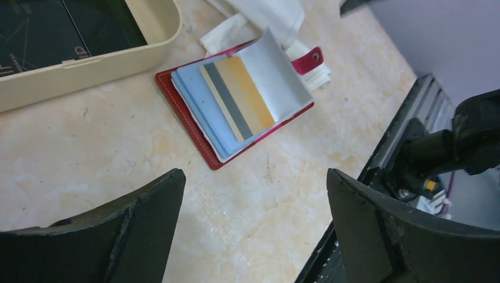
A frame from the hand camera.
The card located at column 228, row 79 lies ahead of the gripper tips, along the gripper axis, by 13.6 cm.
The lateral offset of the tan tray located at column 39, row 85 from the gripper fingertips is 13.7 cm to the left.
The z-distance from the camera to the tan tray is 16.0 cm.
